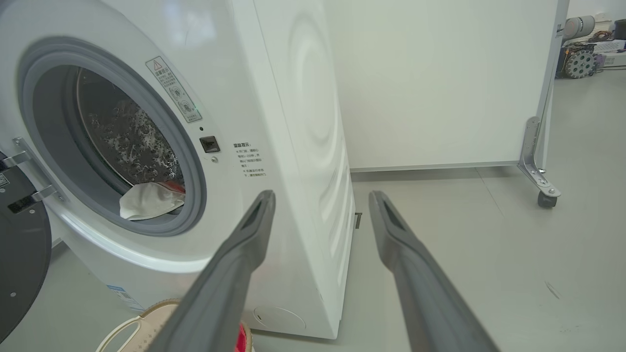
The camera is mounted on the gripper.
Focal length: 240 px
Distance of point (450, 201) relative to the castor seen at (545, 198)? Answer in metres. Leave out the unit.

0.257

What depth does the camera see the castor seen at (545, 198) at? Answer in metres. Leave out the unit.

0.682

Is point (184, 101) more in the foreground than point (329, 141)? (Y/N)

Y

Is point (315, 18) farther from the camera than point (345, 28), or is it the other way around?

point (345, 28)

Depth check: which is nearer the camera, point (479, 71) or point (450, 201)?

point (479, 71)

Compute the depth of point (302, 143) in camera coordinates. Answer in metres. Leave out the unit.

0.363

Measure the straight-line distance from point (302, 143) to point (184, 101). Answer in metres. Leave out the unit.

0.162

